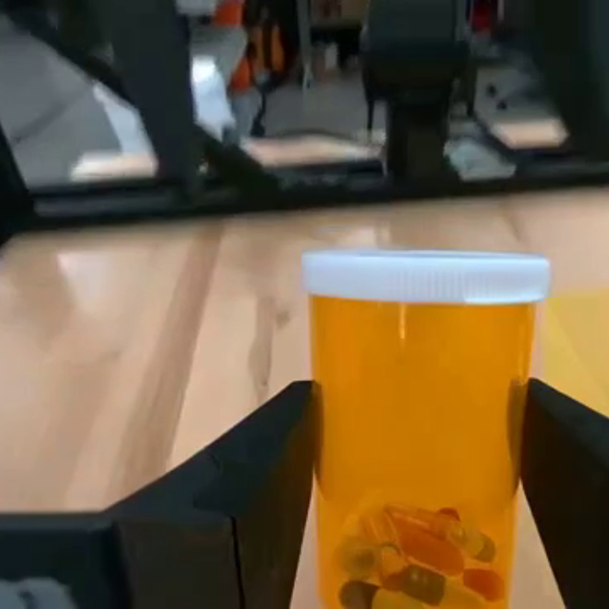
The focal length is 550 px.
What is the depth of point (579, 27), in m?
0.100
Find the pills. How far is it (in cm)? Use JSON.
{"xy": [405, 560], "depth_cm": 9.1}
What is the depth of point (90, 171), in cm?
54.5
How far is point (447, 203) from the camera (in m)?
0.483
